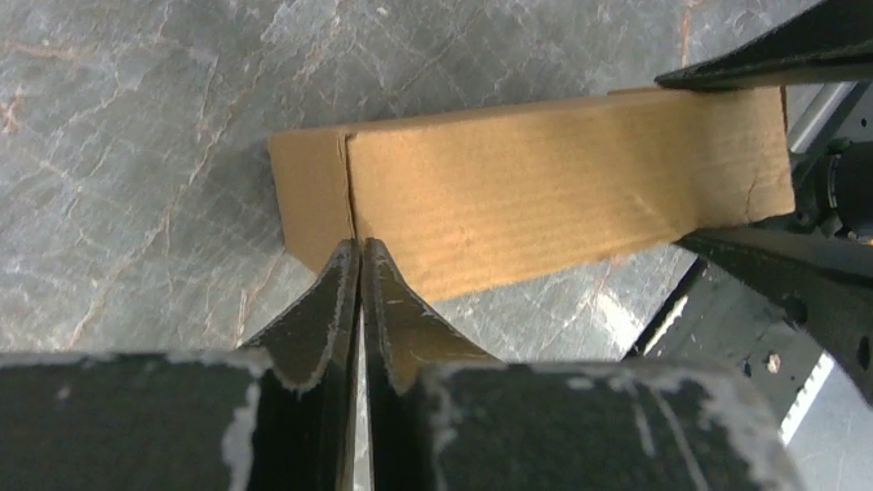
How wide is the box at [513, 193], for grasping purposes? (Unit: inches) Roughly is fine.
That'd be about 2 in.
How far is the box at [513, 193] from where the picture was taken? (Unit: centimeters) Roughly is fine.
17 cm from the camera.
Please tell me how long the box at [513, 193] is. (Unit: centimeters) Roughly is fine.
Probably 20 cm.
